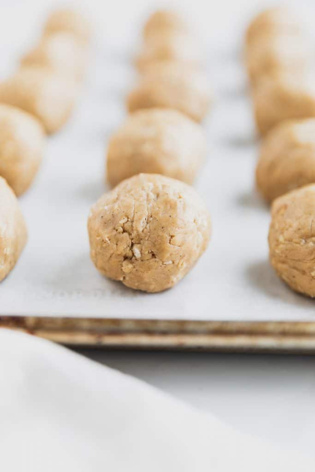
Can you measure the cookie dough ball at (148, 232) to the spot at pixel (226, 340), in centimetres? 4.0 cm
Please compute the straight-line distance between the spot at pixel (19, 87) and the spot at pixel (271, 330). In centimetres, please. 16.9 cm
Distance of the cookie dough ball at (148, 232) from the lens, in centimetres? 25.7 cm
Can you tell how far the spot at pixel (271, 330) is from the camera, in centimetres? 24.9 cm
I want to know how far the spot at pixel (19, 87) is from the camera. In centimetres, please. 35.8 cm
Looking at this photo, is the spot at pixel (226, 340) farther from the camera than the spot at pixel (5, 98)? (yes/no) No
